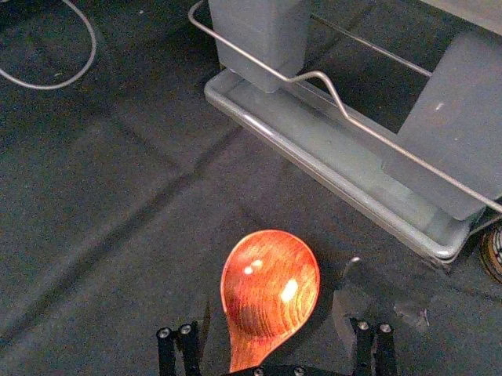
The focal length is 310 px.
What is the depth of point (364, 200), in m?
0.22
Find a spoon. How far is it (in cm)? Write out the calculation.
Position in the image: (271, 278)
Opposite edges: (263, 230), (277, 346)
Size in pixels = sqrt((277 - 263)^2 + (346 - 230)^2) = 117 px
True size ≈ 7.0 cm
Distance = focal length * true size / size in pixels = 310 * 7.0 / 117 = 18.5 cm
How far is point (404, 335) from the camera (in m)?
0.20
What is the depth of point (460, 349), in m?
0.19
